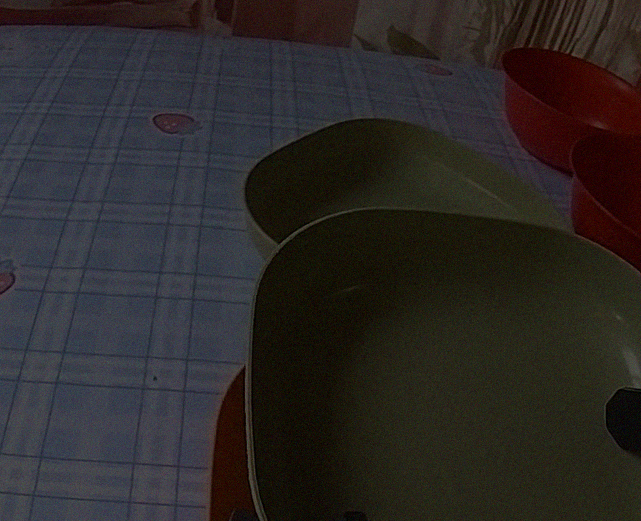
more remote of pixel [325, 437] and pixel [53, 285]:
Pixel [53, 285].
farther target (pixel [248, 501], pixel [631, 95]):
Pixel [631, 95].
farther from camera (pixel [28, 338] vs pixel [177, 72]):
Pixel [177, 72].
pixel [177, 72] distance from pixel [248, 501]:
34.2 centimeters.
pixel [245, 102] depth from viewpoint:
45.8 centimeters.
